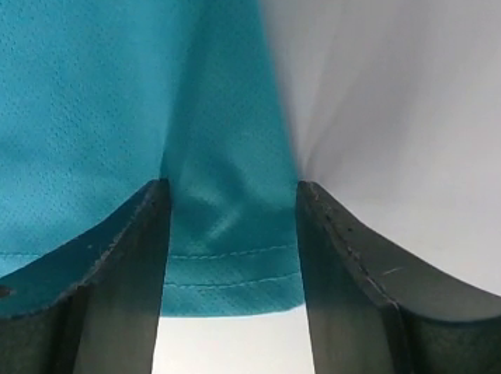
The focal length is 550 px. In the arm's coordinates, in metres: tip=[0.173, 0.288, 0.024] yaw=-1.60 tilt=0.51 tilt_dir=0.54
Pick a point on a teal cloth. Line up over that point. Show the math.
Teal cloth: at (23, 37)
Spot straight below the gripper: (244, 169)
Error right in the image ~ -0.064 m
Error up in the image ~ 0.035 m
Image right, in the arm's axes = (cos(yaw), sin(yaw)) = (cos(-1.60), sin(-1.60)) = (-0.029, -1.000)
Image up, in the arm's axes = (-sin(yaw), cos(yaw)) = (1.000, -0.029)
Move = error right * image right + error up * image up = -0.064 * (-0.029, -1.000) + 0.035 * (1.000, -0.029) = (0.037, 0.063) m
Target = tip + move = (0.173, 0.288) + (0.037, 0.063) = (0.210, 0.351) m
Length of the move = sqrt(0.037**2 + 0.063**2) = 0.073 m
Lined up before the move (within 0.02 m)? 0.073 >= 0.02, so no
